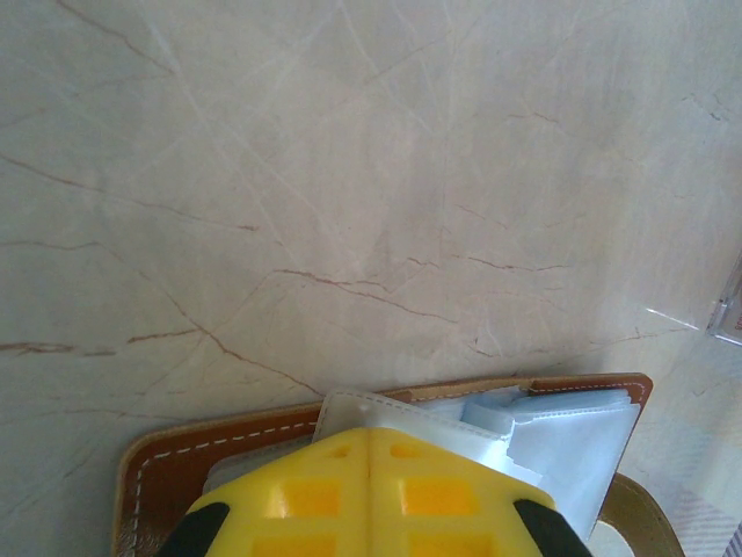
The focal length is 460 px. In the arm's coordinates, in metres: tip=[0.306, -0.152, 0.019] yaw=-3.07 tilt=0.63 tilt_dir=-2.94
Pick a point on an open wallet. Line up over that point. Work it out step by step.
Open wallet: at (157, 470)
Going straight down, the gripper lands at: (349, 434)
Gap right in the image ≈ -0.037 m
Gap up in the image ≈ 0.014 m (as if seen from straight overhead; perspective puts the point's pixel below the landing spot)
Image right, in the arm's axes = (cos(yaw), sin(yaw)) = (cos(-3.07), sin(-3.07)) = (-0.997, -0.072)
Image up, in the arm's axes = (-sin(yaw), cos(yaw)) = (0.072, -0.997)
Move = gap right × image right + gap up × image up = -0.037 × (-0.997, -0.072) + 0.014 × (0.072, -0.997) = (0.038, -0.011) m
Target = tip + move = (0.306, -0.152) + (0.038, -0.011) = (0.344, -0.163) m
Length of the move = √(0.038² + (-0.011)²) = 0.040 m
Lined up to begin with (within 0.02 m)? 0.040 ≥ 0.02, so no
